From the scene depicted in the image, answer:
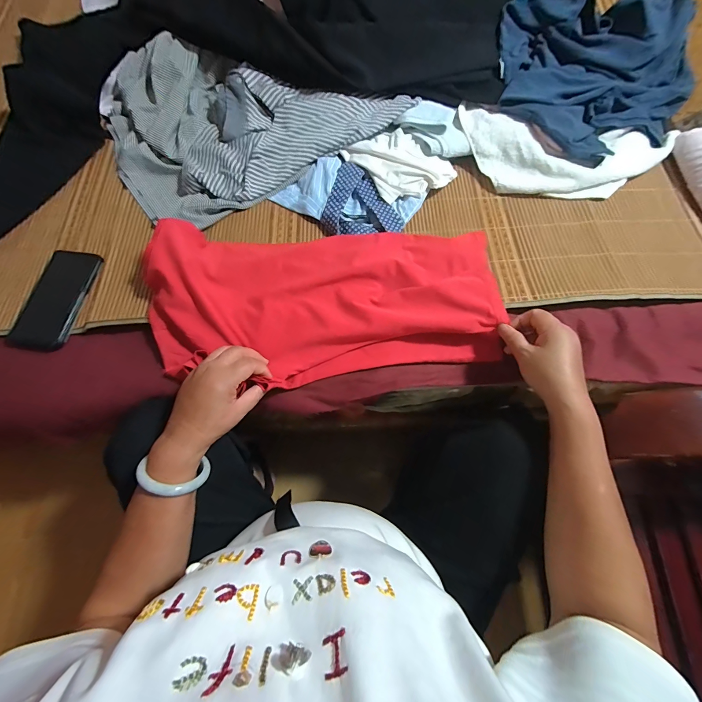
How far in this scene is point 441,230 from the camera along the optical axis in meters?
0.537

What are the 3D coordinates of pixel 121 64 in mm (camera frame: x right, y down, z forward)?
(-441, -552, 611)

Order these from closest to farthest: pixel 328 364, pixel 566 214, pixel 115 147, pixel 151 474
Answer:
pixel 151 474
pixel 328 364
pixel 566 214
pixel 115 147

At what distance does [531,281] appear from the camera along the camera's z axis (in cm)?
47.8

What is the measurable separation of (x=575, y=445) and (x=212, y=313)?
0.471m

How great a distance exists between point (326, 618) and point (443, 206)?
1.902ft

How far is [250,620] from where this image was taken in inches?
9.09

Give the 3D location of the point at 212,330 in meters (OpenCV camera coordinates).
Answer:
(-0.196, -0.030, 0.448)

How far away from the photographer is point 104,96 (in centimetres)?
61.8

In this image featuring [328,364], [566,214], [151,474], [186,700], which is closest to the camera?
[186,700]

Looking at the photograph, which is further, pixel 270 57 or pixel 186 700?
pixel 270 57

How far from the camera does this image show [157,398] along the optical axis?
43.6 centimetres

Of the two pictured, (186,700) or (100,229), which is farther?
(100,229)

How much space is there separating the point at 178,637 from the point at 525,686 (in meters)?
0.245

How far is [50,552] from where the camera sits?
83.0 centimetres

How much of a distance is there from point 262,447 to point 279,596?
604 millimetres

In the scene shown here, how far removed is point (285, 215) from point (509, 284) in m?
0.382

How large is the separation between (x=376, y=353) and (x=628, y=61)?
0.706 meters

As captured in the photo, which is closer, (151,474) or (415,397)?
(151,474)

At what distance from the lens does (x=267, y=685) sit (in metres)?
0.192

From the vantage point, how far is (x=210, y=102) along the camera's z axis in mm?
604

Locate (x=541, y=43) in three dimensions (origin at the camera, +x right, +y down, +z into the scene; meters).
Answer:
(0.344, -0.557, 0.575)

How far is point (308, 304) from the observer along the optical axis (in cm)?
45.6
